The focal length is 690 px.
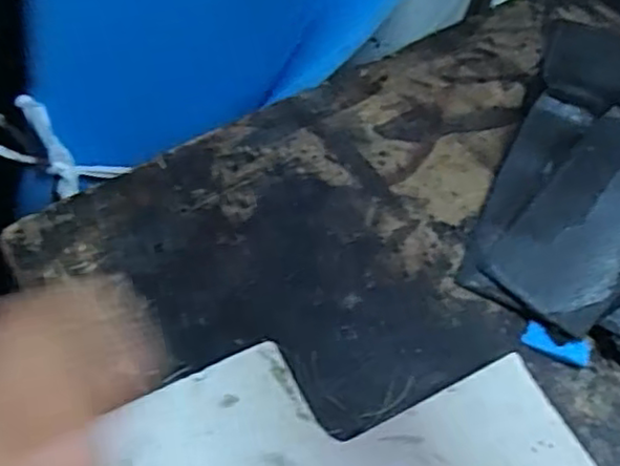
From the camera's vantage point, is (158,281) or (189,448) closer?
(189,448)

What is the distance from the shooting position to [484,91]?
2.033 feet

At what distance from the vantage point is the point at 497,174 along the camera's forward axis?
1.808 feet

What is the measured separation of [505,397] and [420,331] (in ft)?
0.241

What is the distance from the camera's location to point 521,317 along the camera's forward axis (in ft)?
1.583

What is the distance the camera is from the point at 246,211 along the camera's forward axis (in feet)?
1.713

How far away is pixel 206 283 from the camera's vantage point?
1.582 feet

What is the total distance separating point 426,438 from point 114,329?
0.692 ft

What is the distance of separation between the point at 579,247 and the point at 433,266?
105 mm

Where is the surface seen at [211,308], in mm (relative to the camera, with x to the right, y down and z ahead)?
(-67, 51, 472)

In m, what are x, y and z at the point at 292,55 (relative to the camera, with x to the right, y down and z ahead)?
(-0.017, -0.167, 0.641)

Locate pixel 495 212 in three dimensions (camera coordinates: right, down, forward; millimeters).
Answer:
(144, -16, 529)

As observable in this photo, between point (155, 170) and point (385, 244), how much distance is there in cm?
18.6

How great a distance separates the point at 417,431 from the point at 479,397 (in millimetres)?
46

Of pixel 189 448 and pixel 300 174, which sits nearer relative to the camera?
pixel 189 448

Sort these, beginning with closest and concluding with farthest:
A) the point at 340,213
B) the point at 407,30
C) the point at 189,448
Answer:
the point at 189,448 < the point at 340,213 < the point at 407,30

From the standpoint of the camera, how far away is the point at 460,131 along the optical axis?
1.937 feet

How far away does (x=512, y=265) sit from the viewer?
49.6 cm

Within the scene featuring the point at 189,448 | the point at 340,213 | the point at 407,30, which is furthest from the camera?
the point at 407,30

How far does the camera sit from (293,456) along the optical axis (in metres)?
0.399

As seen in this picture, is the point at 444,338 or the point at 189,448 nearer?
the point at 189,448

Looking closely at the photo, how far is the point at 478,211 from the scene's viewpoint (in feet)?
1.759

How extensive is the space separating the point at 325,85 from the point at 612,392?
1.102ft
